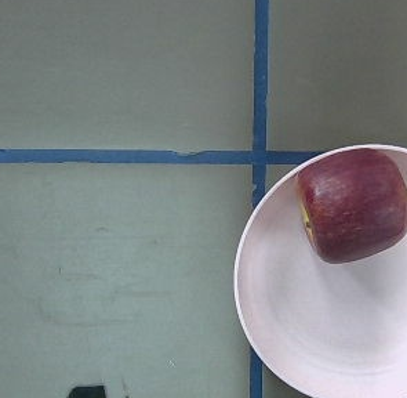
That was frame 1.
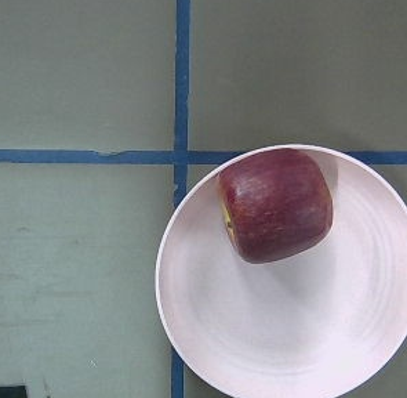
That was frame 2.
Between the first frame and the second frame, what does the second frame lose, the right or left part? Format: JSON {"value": "left"}
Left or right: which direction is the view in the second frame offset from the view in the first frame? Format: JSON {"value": "right"}
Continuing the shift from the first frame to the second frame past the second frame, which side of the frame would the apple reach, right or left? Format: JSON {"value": "left"}
